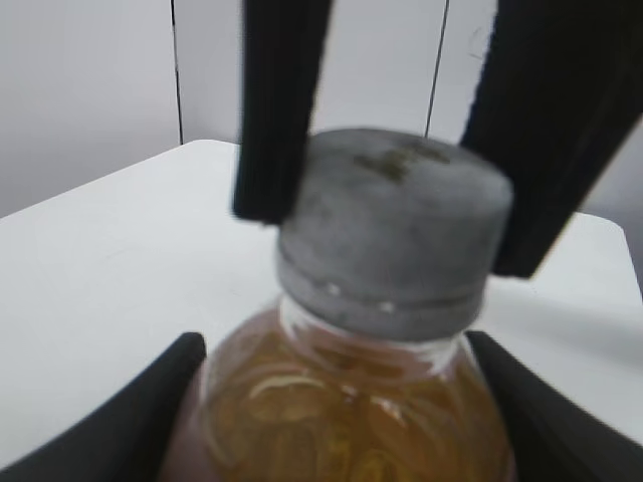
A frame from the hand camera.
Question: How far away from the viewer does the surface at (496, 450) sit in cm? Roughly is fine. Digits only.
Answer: 9

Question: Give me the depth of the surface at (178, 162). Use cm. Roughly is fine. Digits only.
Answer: 55

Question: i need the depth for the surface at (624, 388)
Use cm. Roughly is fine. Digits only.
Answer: 28

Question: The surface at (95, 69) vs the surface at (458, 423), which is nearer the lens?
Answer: surface at (458, 423)

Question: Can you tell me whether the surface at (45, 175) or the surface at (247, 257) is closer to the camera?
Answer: surface at (247, 257)

